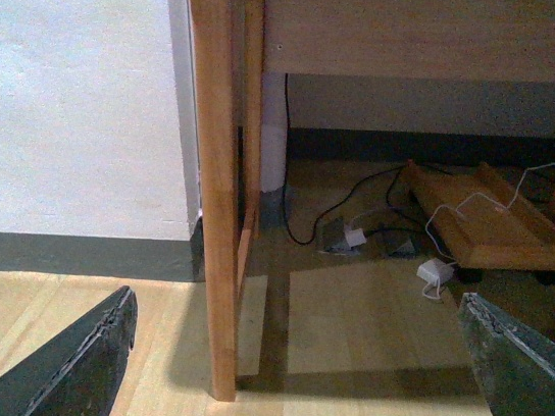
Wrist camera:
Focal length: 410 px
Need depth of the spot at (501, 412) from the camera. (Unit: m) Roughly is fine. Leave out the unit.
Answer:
0.09
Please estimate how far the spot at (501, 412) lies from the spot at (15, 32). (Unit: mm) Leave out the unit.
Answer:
780
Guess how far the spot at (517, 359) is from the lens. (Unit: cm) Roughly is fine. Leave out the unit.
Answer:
8
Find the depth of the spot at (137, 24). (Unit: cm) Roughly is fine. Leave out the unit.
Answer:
63
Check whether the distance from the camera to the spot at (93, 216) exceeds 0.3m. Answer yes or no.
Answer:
Yes
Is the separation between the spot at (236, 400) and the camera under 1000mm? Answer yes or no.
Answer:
Yes
